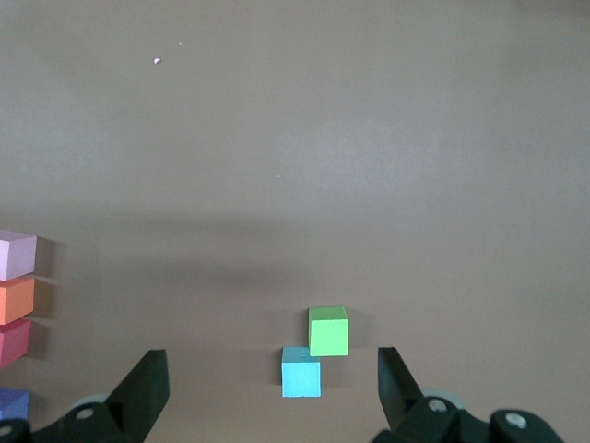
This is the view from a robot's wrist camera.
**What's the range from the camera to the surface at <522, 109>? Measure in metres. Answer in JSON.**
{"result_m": 0.578}

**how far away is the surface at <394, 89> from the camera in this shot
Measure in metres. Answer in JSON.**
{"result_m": 0.575}

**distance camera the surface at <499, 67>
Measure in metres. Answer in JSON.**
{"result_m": 0.571}

